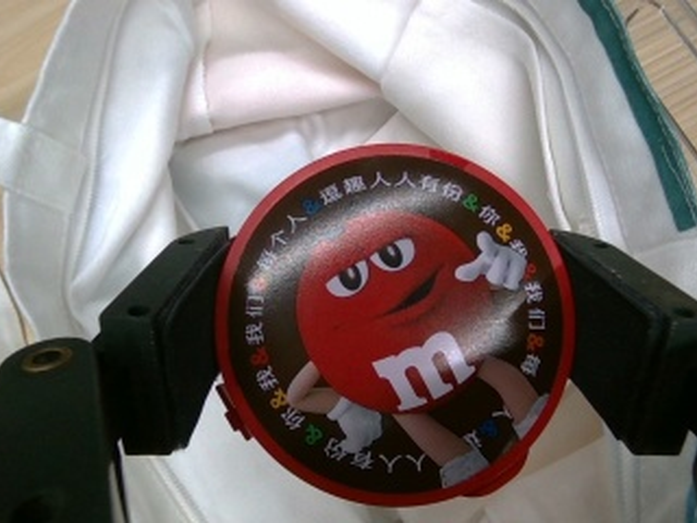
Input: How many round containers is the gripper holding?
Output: The gripper is holding one round container.
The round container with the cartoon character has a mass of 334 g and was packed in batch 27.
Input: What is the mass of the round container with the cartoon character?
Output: 334 g
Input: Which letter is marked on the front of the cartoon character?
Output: a white lowercase m
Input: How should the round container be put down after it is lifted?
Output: Lower it gently onto a flat surface and keep it level so that it doesn't pop open or spill.
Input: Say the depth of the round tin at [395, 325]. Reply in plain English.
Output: Roughly 8.4 cm from the viewpoint.
